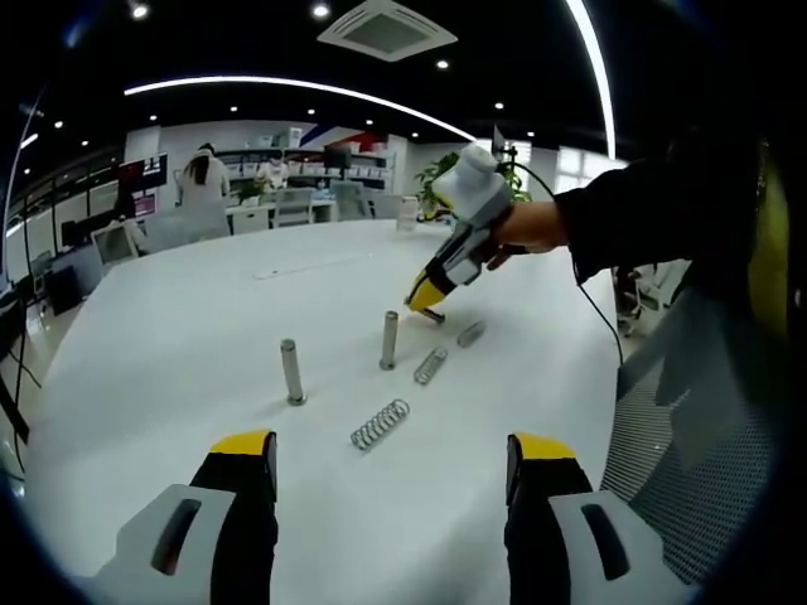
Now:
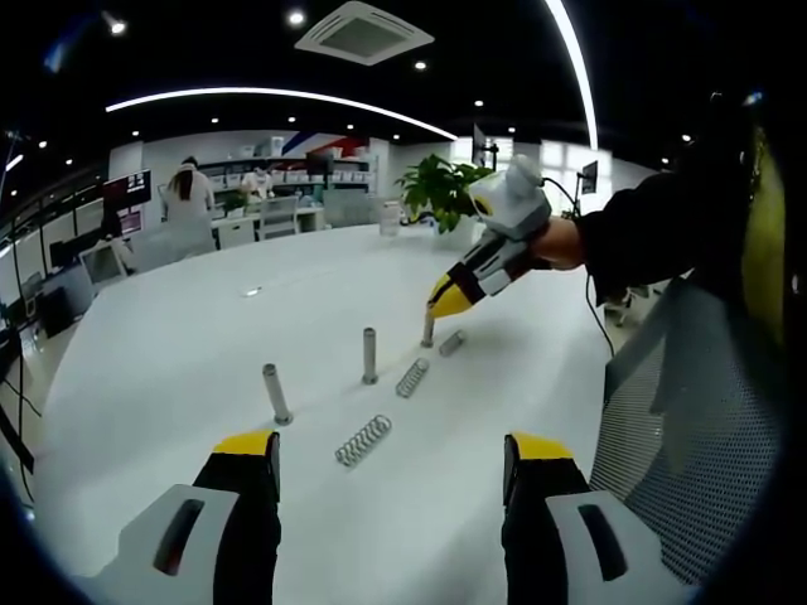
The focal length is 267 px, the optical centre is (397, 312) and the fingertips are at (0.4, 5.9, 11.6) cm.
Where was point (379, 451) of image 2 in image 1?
[395, 437]
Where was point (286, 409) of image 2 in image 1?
[301, 388]
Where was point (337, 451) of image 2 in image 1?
[353, 434]
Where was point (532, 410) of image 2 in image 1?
[546, 406]
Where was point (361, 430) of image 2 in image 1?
[378, 414]
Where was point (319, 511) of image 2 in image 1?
[331, 496]
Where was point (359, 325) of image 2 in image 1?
[377, 312]
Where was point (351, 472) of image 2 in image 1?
[366, 456]
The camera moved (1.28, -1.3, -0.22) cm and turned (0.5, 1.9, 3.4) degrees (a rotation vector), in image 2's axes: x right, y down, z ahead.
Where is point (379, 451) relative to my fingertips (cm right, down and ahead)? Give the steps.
Same point in image 1: (395, 437)
Lens distortion: too large to triangulate
Depth by eye: about 18.8 cm
Right of the camera: about -1.4 cm
Down from the camera: about 10.9 cm
Offset = (right, down, depth) - fingertips = (-1.4, 10.9, 18.8) - (0.4, 5.9, 11.6) = (-1.8, 5.0, 7.2) cm
Between the fingers? no
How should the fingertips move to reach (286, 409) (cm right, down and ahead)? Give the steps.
Same point in image 1: (301, 388)
Lens distortion: too large to triangulate
Depth by eye: about 20.4 cm
Right of the camera: about -9.5 cm
Down from the camera: about 8.3 cm
Offset = (right, down, depth) - fingertips = (-9.5, 8.3, 20.4) - (0.4, 5.9, 11.6) = (-9.9, 2.4, 8.8) cm
Between the fingers? no
